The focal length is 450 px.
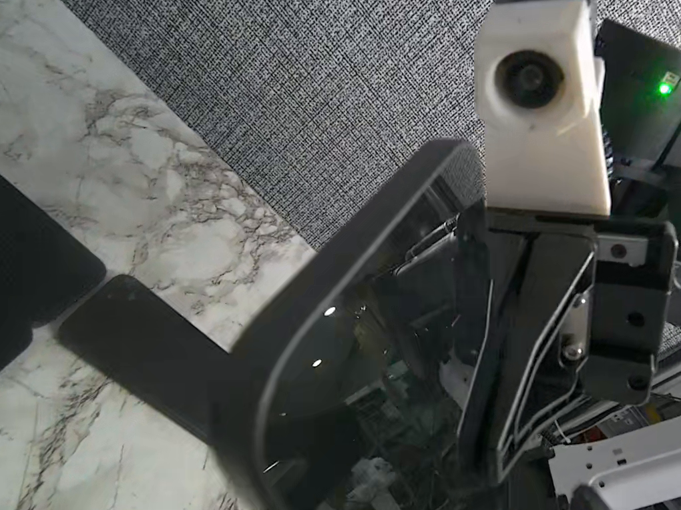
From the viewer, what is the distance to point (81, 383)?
1.117 feet

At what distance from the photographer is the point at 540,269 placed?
143mm

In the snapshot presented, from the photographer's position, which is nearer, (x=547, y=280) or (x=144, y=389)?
(x=547, y=280)

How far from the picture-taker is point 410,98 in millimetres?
571

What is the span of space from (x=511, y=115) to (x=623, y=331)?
0.307ft

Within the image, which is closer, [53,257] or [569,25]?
[569,25]

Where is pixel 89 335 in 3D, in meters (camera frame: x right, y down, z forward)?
(-0.165, 0.052, 0.353)

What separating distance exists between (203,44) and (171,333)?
0.37 m

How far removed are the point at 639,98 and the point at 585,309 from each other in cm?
11.1

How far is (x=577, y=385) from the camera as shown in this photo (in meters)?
0.16

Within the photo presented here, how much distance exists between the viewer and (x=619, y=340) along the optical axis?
0.16 m

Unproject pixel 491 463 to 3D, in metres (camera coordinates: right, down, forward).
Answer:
(0.039, 0.051, 0.110)

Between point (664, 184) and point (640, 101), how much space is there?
0.04m

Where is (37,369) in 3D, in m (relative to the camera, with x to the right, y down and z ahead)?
(-0.182, 0.067, 0.329)

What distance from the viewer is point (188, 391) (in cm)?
37.8

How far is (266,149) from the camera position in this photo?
2.135 ft

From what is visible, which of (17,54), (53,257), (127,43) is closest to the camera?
(53,257)

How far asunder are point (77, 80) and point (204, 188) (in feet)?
0.46

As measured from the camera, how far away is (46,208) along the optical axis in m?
0.40

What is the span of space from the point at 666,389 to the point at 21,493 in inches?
31.16

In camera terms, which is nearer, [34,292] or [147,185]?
[34,292]

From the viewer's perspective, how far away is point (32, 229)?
1.222 feet

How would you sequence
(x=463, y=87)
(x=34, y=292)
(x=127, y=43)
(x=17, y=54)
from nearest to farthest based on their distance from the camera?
(x=34, y=292)
(x=17, y=54)
(x=463, y=87)
(x=127, y=43)
